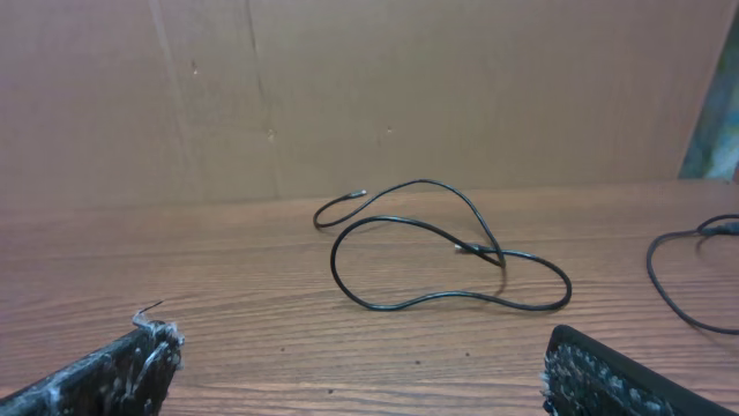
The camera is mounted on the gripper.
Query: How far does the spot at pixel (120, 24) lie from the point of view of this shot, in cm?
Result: around 54.7 centimeters
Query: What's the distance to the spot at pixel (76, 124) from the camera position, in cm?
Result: around 61.2 centimeters
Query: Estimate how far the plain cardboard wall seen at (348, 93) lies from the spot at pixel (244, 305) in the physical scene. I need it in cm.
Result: around 34.6 centimeters
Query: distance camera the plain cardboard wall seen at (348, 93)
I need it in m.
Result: around 0.575 meters
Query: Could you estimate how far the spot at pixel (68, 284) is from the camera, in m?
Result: around 0.459 meters
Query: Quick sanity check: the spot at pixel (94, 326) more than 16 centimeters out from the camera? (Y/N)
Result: Y
